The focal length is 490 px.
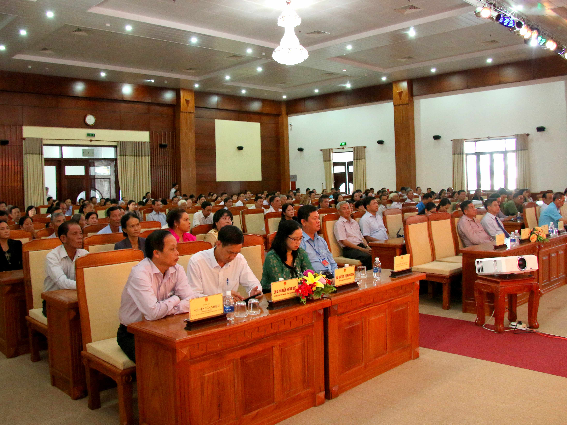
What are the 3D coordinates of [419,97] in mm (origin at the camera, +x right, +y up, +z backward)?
(4487, 3805, -16185)

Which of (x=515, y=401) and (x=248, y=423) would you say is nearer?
(x=248, y=423)

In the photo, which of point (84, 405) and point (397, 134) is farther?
point (397, 134)

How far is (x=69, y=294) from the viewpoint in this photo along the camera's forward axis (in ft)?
10.8

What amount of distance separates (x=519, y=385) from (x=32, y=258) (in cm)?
370

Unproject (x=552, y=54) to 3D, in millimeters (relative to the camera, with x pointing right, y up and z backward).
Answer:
(7400, 4346, -13614)

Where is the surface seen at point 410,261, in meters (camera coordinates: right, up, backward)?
(1.17, -0.46, -4.52)

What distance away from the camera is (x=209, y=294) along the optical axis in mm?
3130

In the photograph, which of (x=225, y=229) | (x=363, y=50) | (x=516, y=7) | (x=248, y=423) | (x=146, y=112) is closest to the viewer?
(x=248, y=423)

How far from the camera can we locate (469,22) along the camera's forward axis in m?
10.4

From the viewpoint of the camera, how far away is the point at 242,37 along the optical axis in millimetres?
11211

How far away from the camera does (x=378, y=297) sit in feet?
11.3

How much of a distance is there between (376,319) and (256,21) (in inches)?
324

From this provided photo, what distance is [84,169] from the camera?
1499 cm

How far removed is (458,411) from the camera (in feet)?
9.70

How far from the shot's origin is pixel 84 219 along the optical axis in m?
6.53

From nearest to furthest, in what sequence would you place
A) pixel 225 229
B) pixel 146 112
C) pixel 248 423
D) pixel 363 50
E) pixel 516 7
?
1. pixel 248 423
2. pixel 225 229
3. pixel 516 7
4. pixel 363 50
5. pixel 146 112

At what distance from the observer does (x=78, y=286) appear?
298 centimetres

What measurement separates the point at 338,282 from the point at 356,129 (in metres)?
16.8

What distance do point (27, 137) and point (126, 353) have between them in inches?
510

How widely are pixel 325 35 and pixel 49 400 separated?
10.0m

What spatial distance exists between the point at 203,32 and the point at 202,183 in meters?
7.80

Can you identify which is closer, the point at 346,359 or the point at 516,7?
the point at 346,359
